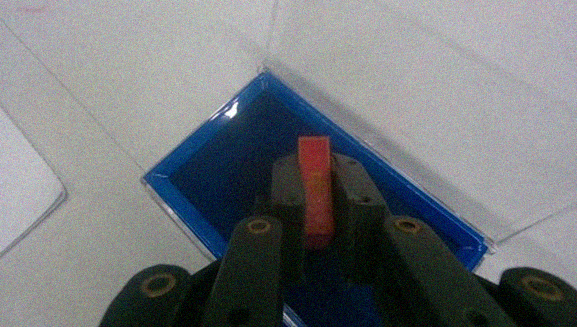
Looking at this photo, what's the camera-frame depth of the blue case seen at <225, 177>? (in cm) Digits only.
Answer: 13.8
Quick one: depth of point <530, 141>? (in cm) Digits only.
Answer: 15.3
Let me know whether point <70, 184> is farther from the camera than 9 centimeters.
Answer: yes
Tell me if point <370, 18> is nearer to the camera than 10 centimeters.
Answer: no
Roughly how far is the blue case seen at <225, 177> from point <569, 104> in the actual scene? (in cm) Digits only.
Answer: 18.7
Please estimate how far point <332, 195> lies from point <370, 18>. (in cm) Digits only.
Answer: 14.5
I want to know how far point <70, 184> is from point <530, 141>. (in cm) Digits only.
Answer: 24.4
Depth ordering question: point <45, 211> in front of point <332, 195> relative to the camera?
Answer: no
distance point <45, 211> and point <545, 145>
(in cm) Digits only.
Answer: 26.0
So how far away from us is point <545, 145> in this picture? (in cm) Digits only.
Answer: 15.2
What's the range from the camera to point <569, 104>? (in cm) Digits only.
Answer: 15.9
